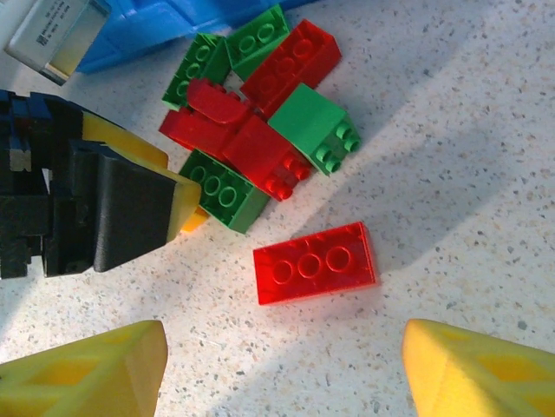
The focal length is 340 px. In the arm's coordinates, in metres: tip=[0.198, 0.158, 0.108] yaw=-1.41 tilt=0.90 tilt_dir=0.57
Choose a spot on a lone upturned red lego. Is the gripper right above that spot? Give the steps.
Lone upturned red lego: at (316, 262)
Spot straight below the gripper: (367, 335)
Gap right in the image: about -0.019 m
Gap up in the image: about 0.037 m
Image right, in the arm's axes = (cos(yaw), sin(yaw)) = (cos(-1.41), sin(-1.41)) = (0.160, -0.987)
Image up, in the arm's axes = (-sin(yaw), cos(yaw)) = (0.987, 0.160)
Move = gap right * image right + gap up * image up = -0.019 * (0.160, -0.987) + 0.037 * (0.987, 0.160) = (0.033, 0.025) m
Goal = tip + move = (0.198, 0.158) + (0.033, 0.025) = (0.231, 0.183) m
Distance to move = sqrt(0.033^2 + 0.025^2) = 0.041 m
Lined up (within 0.02 m)? 0.041 >= 0.02, so no
